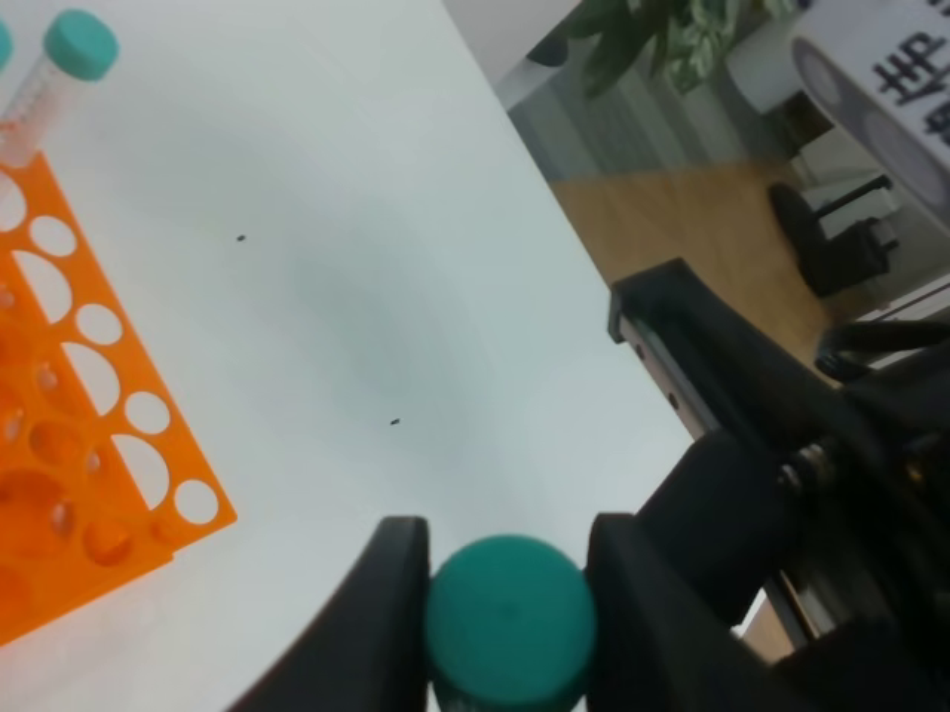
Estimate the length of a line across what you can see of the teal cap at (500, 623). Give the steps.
Real span ≈ 2.0 cm
Endpoints: (426, 623), (595, 623)
Span in pixels = 595 - 426 = 169 px
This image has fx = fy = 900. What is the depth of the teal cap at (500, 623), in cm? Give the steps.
Depth = focal length * real span / span in pixels = 900 * 2.0 / 169 = 10.7 cm
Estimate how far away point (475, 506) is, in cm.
50.6
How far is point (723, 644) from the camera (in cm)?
8.8
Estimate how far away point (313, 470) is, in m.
0.431
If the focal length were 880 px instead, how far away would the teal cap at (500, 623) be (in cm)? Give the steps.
Depth = focal length * real span / span in pixels = 880 * 2.0 / 169 = 10.4 cm
